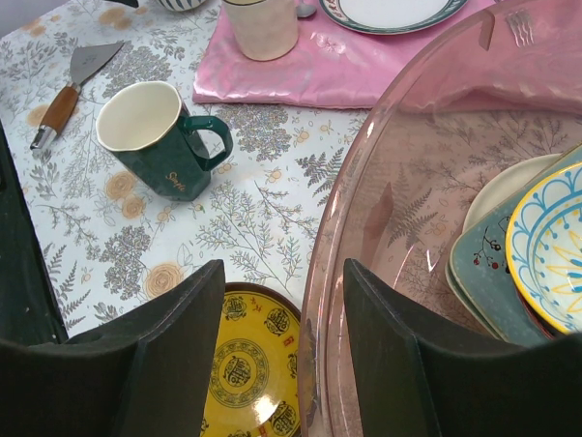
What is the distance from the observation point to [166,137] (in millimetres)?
327

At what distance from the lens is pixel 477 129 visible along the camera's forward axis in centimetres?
40.1

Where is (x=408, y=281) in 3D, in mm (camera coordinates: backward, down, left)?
(-340, 57, -105)

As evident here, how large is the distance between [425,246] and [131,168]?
28.1cm

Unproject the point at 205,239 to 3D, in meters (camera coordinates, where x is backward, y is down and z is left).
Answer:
(-0.398, 0.022, 0.090)

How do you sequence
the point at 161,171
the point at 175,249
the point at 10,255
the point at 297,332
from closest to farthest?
the point at 297,332
the point at 161,171
the point at 175,249
the point at 10,255

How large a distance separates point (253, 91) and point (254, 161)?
0.306 ft

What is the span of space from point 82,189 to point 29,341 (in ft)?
0.591

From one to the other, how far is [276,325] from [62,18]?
676mm

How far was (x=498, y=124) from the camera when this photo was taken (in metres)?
0.399

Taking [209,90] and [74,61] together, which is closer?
[209,90]

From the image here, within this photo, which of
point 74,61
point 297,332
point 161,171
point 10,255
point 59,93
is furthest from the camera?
point 74,61

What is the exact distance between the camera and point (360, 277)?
0.120 metres

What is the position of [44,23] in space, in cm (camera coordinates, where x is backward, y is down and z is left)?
(-66.0, -34.5, 43.5)

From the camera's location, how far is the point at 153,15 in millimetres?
609

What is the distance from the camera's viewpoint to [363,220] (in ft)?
0.774

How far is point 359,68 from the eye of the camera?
457 mm

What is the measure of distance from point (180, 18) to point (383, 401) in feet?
2.123

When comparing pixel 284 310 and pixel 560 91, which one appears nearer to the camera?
pixel 284 310

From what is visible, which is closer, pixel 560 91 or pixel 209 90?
pixel 560 91

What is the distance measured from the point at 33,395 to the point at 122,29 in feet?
2.285

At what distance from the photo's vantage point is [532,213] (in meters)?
0.236

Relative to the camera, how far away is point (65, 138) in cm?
51.0
